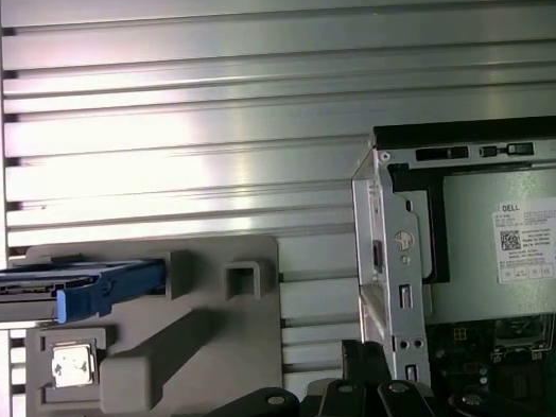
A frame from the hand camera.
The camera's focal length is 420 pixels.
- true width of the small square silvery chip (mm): 33
